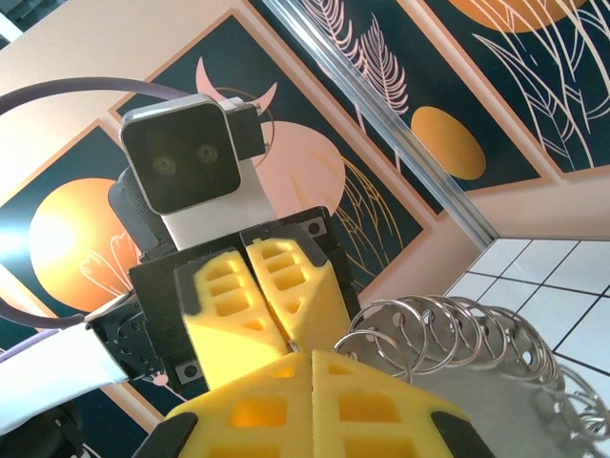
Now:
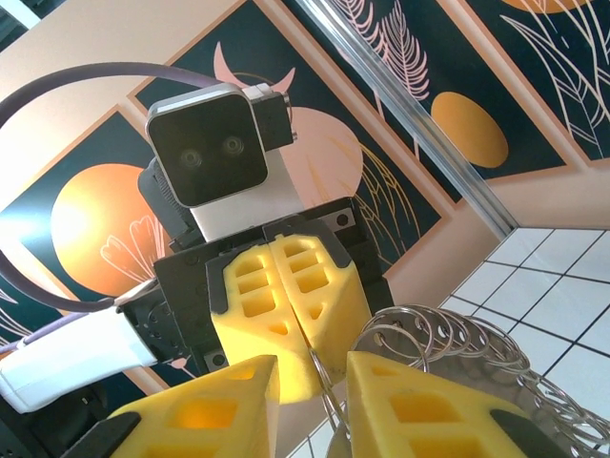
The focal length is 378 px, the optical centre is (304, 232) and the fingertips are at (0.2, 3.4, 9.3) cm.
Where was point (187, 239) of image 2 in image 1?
[158, 252]
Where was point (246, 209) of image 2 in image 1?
[219, 217]
